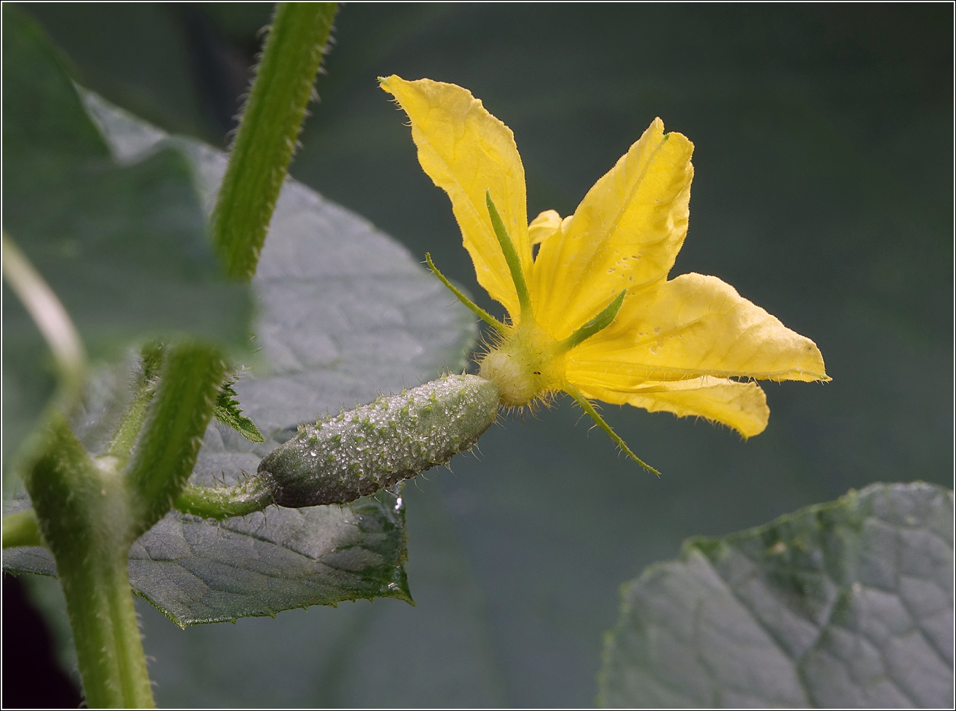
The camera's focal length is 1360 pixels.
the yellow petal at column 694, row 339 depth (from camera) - 0.155m.
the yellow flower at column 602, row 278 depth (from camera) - 0.157m.
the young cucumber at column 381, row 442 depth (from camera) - 0.142m.
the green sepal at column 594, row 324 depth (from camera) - 0.152m.
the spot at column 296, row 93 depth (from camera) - 0.135m.
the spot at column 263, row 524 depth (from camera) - 0.167m.
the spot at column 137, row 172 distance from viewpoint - 0.113m.
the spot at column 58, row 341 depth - 0.104m.
